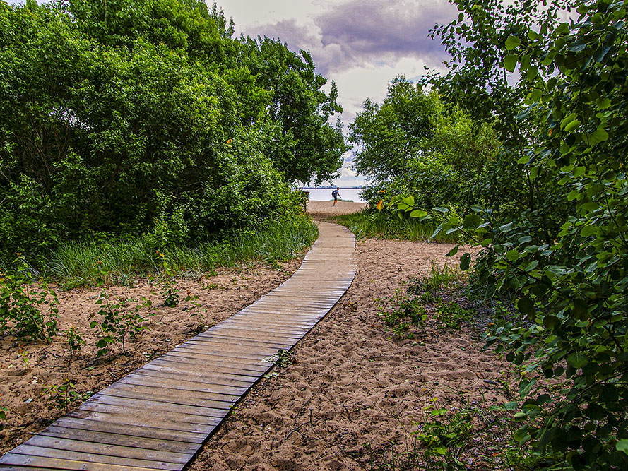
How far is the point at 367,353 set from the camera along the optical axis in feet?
11.1

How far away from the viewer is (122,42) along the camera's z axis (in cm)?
927

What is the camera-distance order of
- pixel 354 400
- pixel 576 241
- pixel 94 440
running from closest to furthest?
1. pixel 576 241
2. pixel 94 440
3. pixel 354 400

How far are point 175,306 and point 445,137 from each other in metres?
9.69

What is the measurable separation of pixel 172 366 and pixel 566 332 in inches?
117

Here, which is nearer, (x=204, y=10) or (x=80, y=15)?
(x=80, y=15)

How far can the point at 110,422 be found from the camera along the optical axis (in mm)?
2320

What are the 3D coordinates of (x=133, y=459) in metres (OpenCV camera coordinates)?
(-1.08, 1.34, 2.01)

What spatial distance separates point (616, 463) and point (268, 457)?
5.84ft

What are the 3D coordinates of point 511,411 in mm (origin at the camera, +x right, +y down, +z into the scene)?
(1326, 1181, 2320)

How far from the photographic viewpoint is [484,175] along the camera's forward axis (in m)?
4.02

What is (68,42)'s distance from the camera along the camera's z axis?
6381 millimetres

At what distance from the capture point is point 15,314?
335cm

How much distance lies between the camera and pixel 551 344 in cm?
121

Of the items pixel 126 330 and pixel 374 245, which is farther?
pixel 374 245

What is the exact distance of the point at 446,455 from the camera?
1.91 meters

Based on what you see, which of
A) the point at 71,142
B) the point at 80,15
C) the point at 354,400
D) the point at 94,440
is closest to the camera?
the point at 94,440

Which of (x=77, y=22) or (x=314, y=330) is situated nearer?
(x=314, y=330)

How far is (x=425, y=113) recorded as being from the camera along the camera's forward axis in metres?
16.6

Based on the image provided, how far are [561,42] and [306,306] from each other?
3929 mm

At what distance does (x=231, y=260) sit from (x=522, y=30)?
217 inches

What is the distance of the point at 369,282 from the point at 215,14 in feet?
61.9

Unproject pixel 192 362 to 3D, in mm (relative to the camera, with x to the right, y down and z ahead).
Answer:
(-1122, 1173, 3116)
